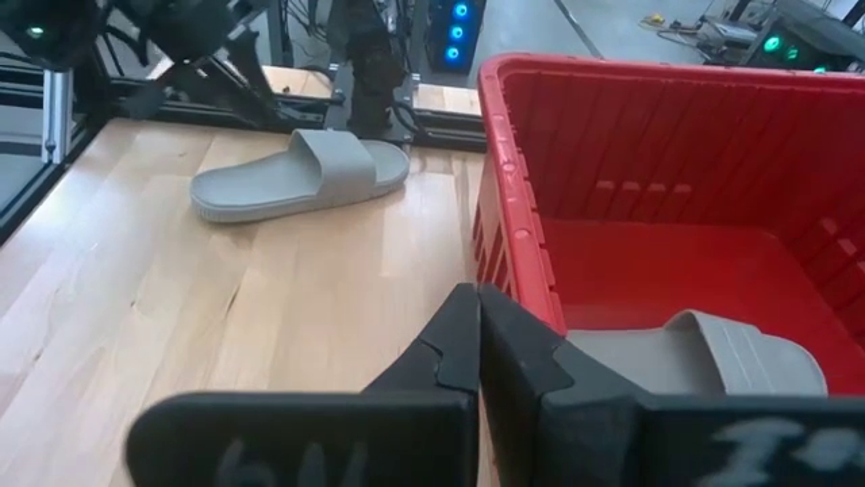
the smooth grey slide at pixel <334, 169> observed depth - 50.3 centimetres
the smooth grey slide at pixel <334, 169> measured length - 26.0 centimetres
